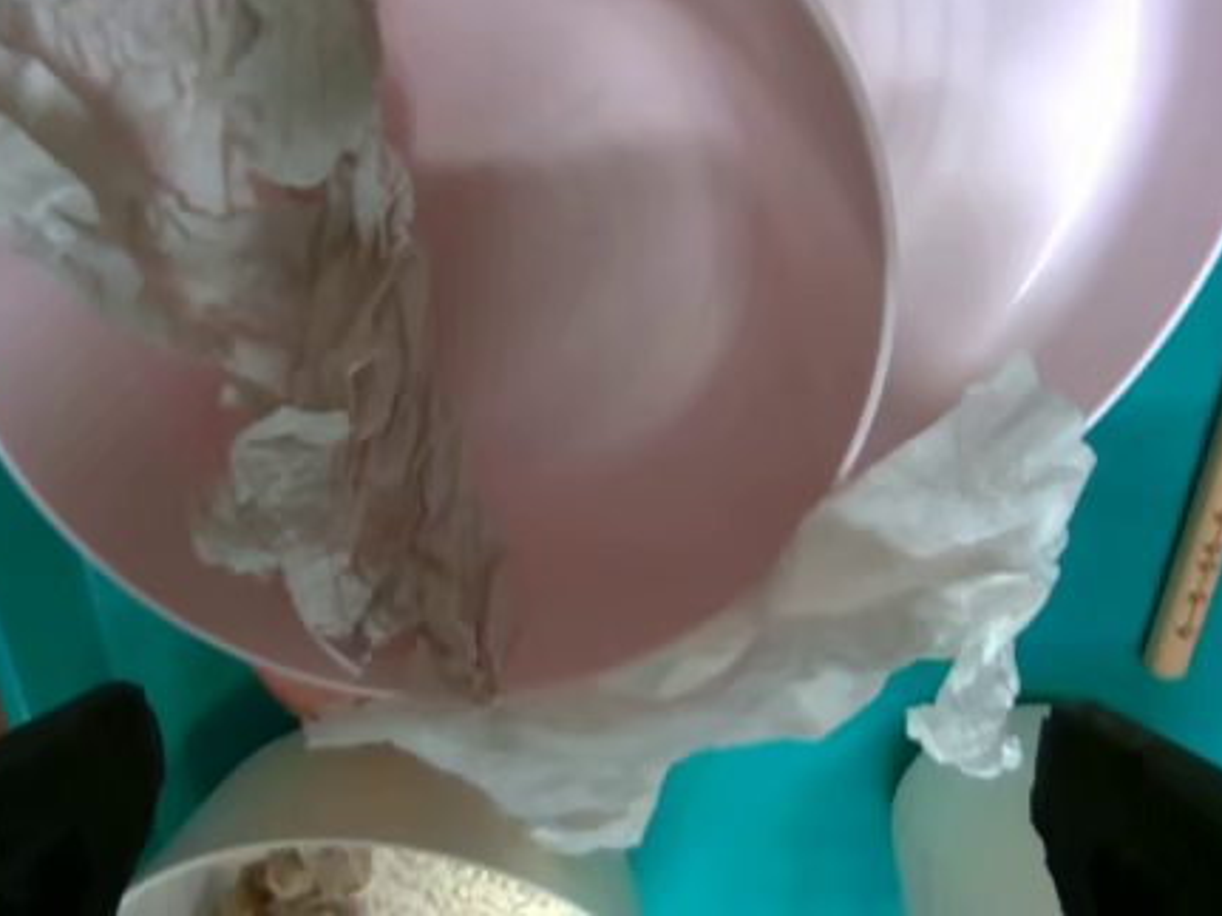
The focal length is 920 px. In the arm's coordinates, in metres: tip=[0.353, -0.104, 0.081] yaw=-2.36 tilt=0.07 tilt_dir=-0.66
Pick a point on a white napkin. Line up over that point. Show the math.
White napkin: at (917, 574)
Where the gripper would land: (600, 449)
Offset right in the picture: about 0.040 m
Offset up in the picture: about 0.005 m, after correcting for the viewing angle (in raw pixels, the point is below the landing spot)
Picture right, in the arm's axes = (cos(yaw), sin(yaw)) = (cos(-2.36), sin(-2.36)) = (-0.710, -0.704)
Picture up, in the arm's axes = (-sin(yaw), cos(yaw)) = (0.704, -0.710)
Move = offset right * picture right + offset up * picture up = 0.040 * (-0.710, -0.704) + 0.005 * (0.704, -0.710) = (-0.025, -0.032) m
Goal = tip + move = (0.353, -0.104) + (-0.025, -0.032) = (0.328, -0.136) m
Length of the move = sqrt((-0.025)^2 + (-0.032)^2) = 0.041 m
Lined up before moving (within 0.02 m)? 0.041 >= 0.02, so no
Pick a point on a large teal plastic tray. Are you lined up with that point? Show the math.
Large teal plastic tray: at (764, 843)
Where the gripper would land: (600, 449)
Offset right in the picture: about 0.040 m
Offset up in the picture: about -0.109 m
Picture right, in the arm's axes = (cos(yaw), sin(yaw)) = (cos(-2.36), sin(-2.36)) = (-0.710, -0.704)
Picture up, in the arm's axes = (-sin(yaw), cos(yaw)) = (0.704, -0.710)
Move = offset right * picture right + offset up * picture up = 0.040 * (-0.710, -0.704) + (-0.109) * (0.704, -0.710) = (-0.105, 0.049) m
Goal = tip + move = (0.353, -0.104) + (-0.105, 0.049) = (0.248, -0.055) m
Length of the move = sqrt((-0.105)^2 + 0.049^2) = 0.116 m
Lined up (within 0.02 m)? 0.116 >= 0.02, so no
